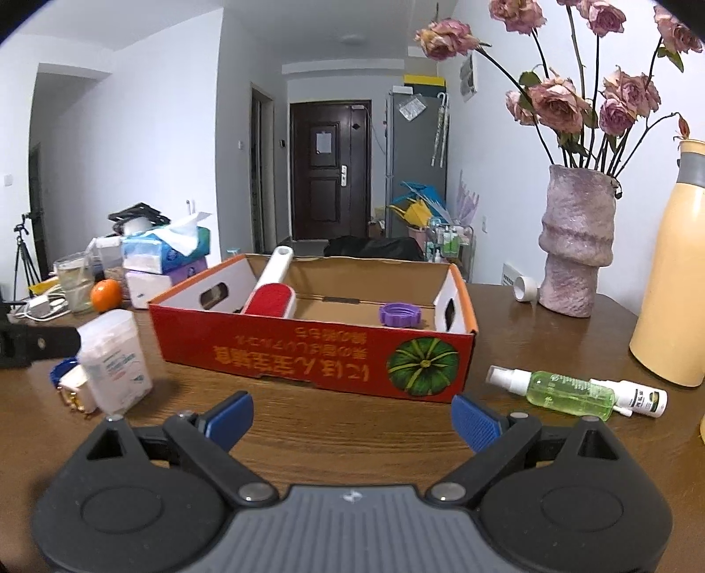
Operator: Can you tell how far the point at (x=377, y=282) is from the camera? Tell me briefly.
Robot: The z-distance from the camera to the point at (x=377, y=282) is 48.3 cm.
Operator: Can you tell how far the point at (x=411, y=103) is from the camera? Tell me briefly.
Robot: The z-distance from the camera to the point at (x=411, y=103) is 248.2 cm.
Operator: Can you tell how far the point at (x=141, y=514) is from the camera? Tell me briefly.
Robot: The z-distance from the camera to the point at (x=141, y=514) is 4.2 cm.
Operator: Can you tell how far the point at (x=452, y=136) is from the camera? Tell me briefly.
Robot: The z-distance from the camera to the point at (x=452, y=136) is 241.5 cm.
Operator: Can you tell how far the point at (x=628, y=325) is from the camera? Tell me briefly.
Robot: The z-distance from the camera to the point at (x=628, y=325) is 43.4 cm.
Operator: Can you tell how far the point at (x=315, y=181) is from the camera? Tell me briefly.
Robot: The z-distance from the camera to the point at (x=315, y=181) is 446.4 cm.
